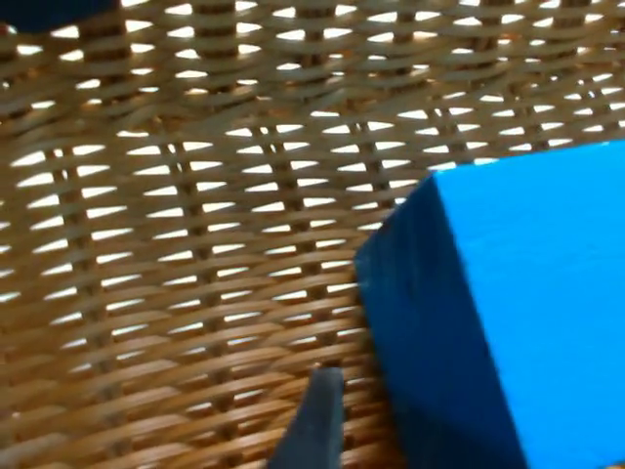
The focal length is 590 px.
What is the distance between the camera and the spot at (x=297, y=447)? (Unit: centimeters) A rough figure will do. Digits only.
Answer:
9
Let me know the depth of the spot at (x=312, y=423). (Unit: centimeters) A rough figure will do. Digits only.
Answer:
9
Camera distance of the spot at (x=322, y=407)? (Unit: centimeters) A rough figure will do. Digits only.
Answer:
10
